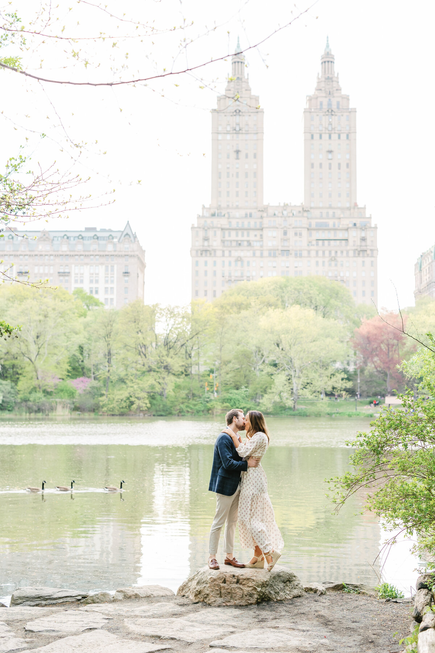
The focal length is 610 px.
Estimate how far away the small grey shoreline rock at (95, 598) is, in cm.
682.4
